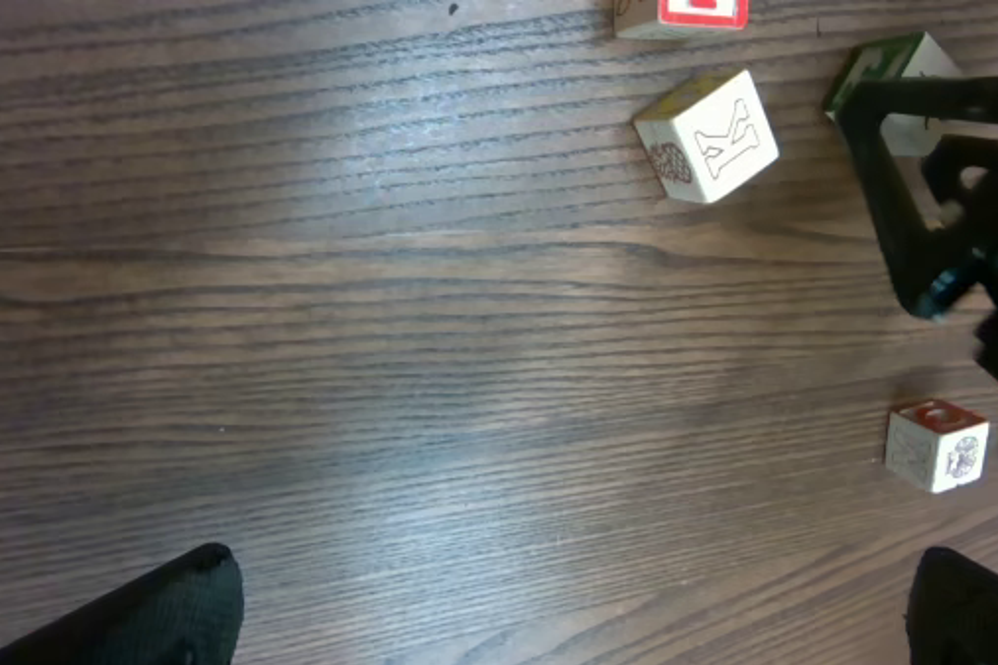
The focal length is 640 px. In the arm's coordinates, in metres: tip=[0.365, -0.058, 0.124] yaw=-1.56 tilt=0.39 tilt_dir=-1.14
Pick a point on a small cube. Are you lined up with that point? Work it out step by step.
Small cube: pixel (705, 130)
Spot straight below the gripper: (423, 343)
Error right in the image ~ 0.084 m
Error up in the image ~ 0.069 m
Image right, in the arm's axes = (cos(yaw), sin(yaw)) = (cos(-1.56), sin(-1.56)) = (0.011, -1.000)
Image up, in the arm's axes = (-sin(yaw), cos(yaw)) = (1.000, 0.011)
Move = error right * image right + error up * image up = 0.084 * (0.011, -1.000) + 0.069 * (1.000, 0.011) = (0.070, -0.083) m
New position = tip + move = (0.365, -0.058) + (0.070, -0.083) = (0.435, -0.141) m
Distance to move = sqrt(0.070**2 + (-0.083)**2) = 0.109 m
Lined up (within 0.02 m)? 0.109 >= 0.02, so no
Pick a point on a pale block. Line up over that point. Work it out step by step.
Pale block: pixel (902, 58)
Spot straight below the gripper: (423, 343)
Error right in the image ~ 0.162 m
Error up in the image ~ 0.095 m
Image right, in the arm's axes = (cos(yaw), sin(yaw)) = (cos(-1.56), sin(-1.56)) = (0.011, -1.000)
Image up, in the arm's axes = (-sin(yaw), cos(yaw)) = (1.000, 0.011)
Move = error right * image right + error up * image up = 0.162 * (0.011, -1.000) + 0.095 * (1.000, 0.011) = (0.097, -0.161) m
New position = tip + move = (0.365, -0.058) + (0.097, -0.161) = (0.462, -0.219) m
Distance to move = sqrt(0.097**2 + (-0.161)**2) = 0.188 m
Lined up before moving (within 0.02 m)? 0.188 >= 0.02, so no
